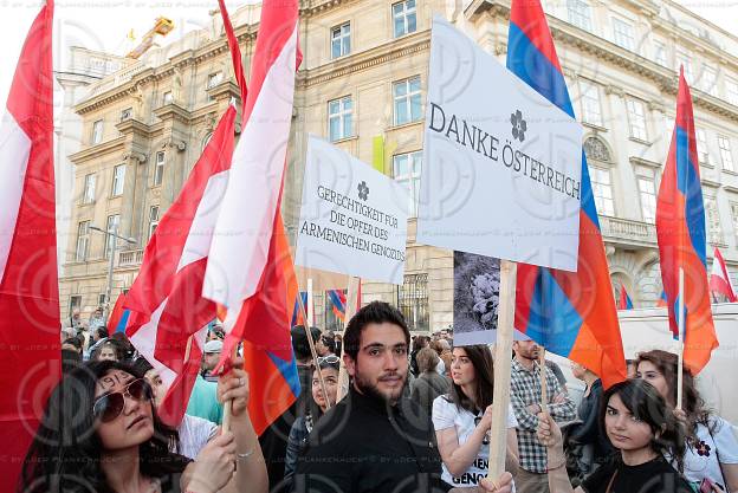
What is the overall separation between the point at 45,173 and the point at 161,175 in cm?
2317

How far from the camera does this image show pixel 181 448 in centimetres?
231

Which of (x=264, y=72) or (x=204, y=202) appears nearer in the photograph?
(x=264, y=72)

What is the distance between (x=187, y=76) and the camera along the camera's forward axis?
23406 mm

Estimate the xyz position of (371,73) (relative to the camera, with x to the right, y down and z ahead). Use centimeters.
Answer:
(10, -604, 1722)

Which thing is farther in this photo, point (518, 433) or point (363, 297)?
point (363, 297)

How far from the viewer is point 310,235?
301 centimetres

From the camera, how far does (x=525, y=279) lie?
246 cm

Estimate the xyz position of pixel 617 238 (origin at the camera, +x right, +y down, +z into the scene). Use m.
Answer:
(7.71, -0.26, 15.24)

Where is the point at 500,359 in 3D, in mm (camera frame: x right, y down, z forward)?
(470, 405, 1755)

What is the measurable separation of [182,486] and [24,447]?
548 mm

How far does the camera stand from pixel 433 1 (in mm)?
16547

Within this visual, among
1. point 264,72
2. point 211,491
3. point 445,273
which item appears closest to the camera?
point 211,491

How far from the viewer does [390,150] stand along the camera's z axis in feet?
53.4

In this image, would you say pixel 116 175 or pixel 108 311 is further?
pixel 116 175

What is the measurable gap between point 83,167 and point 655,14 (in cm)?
2799

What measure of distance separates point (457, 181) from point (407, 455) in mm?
983

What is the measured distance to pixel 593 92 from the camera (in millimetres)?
16812

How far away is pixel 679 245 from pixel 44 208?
12.2 ft

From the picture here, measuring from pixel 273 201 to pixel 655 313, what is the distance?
448 cm

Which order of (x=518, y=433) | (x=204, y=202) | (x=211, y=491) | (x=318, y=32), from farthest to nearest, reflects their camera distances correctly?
(x=318, y=32)
(x=518, y=433)
(x=204, y=202)
(x=211, y=491)

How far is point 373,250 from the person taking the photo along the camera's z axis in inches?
135

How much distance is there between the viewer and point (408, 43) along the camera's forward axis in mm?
16391
